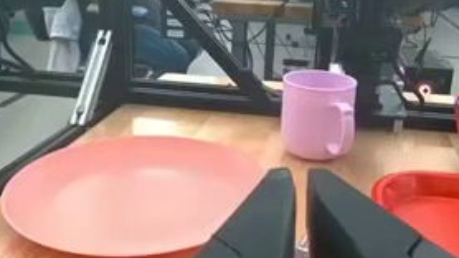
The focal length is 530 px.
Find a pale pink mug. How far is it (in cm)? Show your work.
Location: (312, 96)
Endpoints: (283, 113), (352, 116)
Size in the image = √((352 - 283)² + (116 - 113)²) = 69 px
Real size ≈ 8.1 cm
Distance from the camera = focal length × real size / size in the image = 530 × 8.1 / 69 = 62.2 cm
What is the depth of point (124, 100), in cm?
82.0
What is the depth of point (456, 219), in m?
0.51
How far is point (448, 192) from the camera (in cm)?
54.6
